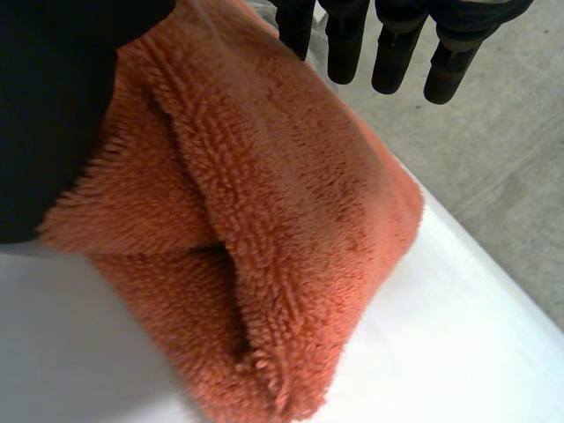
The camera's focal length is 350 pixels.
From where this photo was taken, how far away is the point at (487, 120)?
628 millimeters

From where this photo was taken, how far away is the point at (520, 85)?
600 millimeters

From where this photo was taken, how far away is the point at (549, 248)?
557 millimeters

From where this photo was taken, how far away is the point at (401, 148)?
725 millimeters

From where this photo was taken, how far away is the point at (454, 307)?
267 millimeters

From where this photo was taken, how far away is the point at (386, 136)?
749 millimeters

